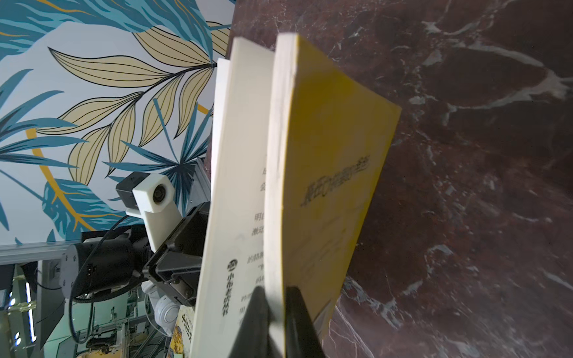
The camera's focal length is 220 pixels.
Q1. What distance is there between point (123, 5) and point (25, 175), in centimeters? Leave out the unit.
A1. 42.9

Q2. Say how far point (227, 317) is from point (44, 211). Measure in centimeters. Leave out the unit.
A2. 71.1

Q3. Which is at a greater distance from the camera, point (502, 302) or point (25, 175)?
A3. point (25, 175)

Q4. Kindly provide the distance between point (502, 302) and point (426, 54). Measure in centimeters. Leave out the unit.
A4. 17.9

